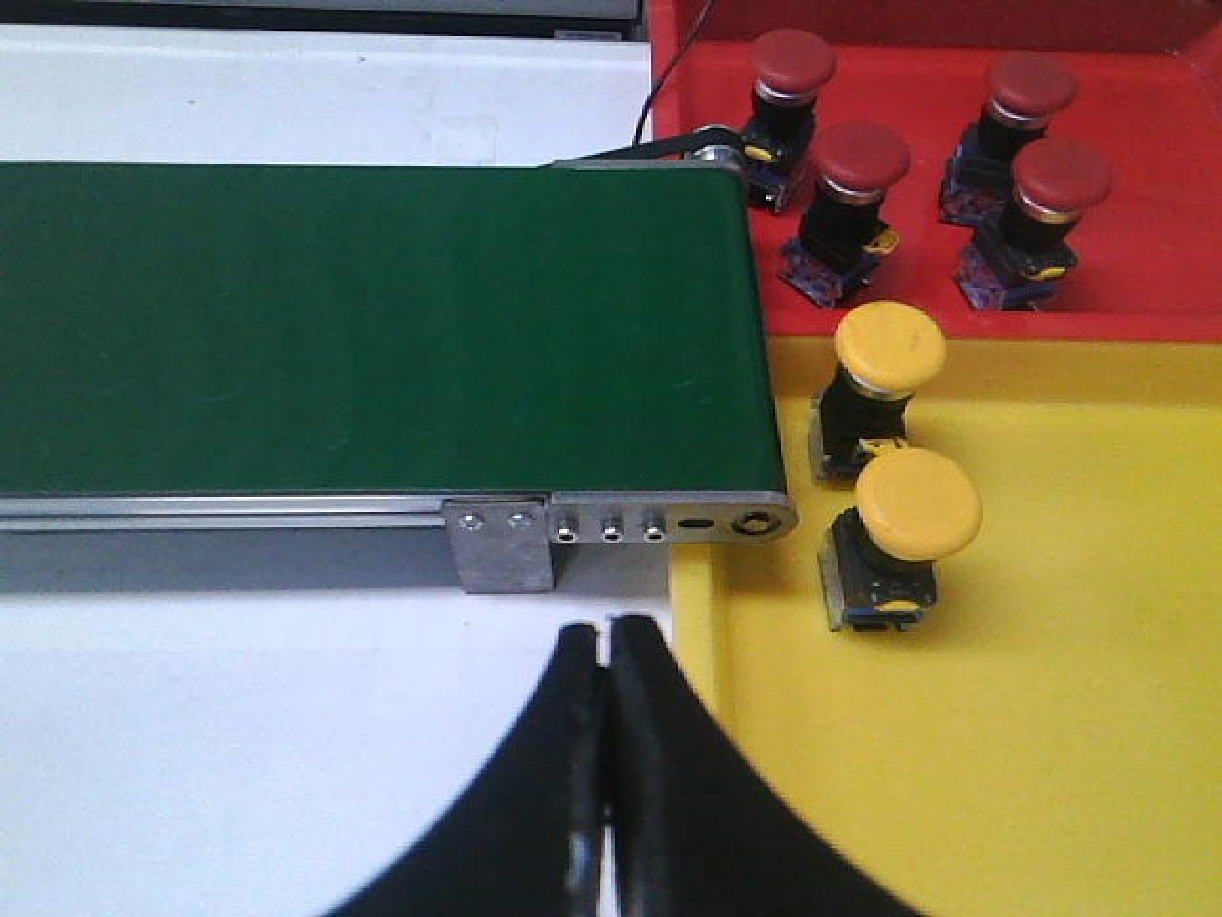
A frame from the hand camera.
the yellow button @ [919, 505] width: 0.036 meters
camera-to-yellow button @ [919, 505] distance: 0.287 meters
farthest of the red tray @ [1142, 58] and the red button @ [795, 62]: the red tray
